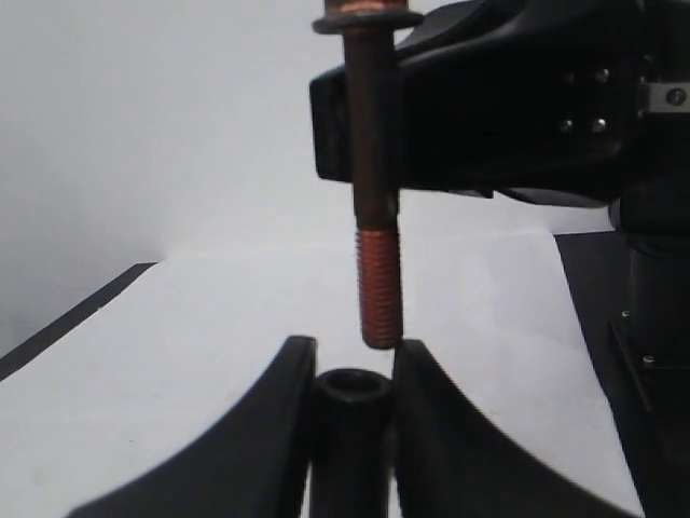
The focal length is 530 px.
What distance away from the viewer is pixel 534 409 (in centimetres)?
39.5

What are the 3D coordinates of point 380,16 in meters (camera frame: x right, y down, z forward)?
(0.006, -0.041, 0.101)

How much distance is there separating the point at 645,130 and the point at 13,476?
0.515 m

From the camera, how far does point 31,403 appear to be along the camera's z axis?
0.549 meters

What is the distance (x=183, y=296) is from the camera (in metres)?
0.738

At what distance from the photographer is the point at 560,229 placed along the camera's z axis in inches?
27.74

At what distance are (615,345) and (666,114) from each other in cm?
34.4

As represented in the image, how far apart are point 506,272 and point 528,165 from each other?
1.654 feet

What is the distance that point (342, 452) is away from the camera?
0.104m

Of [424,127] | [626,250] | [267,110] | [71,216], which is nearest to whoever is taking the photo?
[424,127]

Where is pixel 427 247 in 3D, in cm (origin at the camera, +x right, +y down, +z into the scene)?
(11.2, 1.6, 72.9)

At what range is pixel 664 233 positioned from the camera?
386 mm

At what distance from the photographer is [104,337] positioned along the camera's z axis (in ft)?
2.181

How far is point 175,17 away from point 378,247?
68.9cm

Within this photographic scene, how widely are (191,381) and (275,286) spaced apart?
20.3 centimetres

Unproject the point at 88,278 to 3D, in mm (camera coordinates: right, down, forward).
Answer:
(-438, 73, 915)

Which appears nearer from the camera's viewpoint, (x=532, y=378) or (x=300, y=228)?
(x=532, y=378)

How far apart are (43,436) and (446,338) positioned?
381mm

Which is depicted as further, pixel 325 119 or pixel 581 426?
pixel 581 426

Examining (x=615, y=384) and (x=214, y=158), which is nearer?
(x=615, y=384)

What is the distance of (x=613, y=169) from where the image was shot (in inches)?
5.52

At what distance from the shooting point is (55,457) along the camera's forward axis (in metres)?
0.456

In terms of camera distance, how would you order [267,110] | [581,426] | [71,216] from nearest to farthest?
[581,426] < [267,110] < [71,216]
